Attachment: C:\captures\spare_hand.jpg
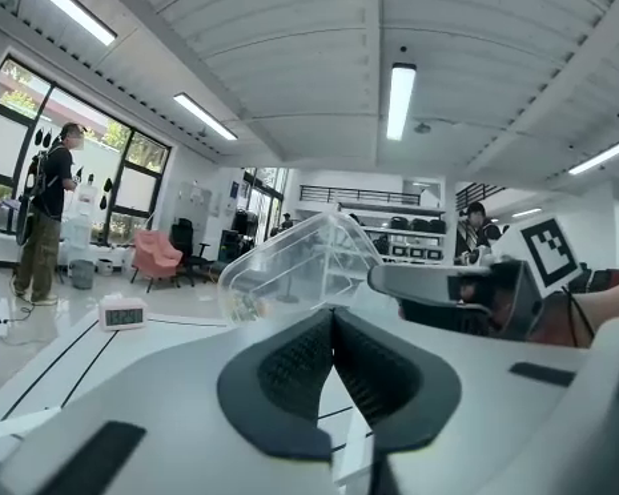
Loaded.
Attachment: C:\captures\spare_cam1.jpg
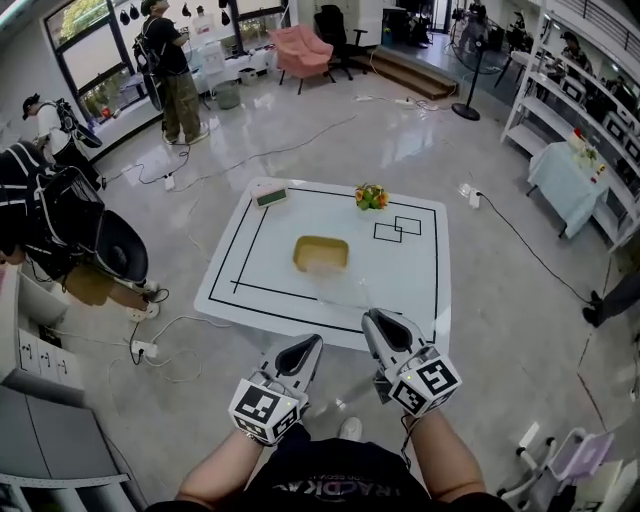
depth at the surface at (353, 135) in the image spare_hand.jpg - 2.85 m.
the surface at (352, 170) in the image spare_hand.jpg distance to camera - 3.71 m.
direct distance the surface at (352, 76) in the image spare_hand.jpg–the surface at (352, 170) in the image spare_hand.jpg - 2.14 m.
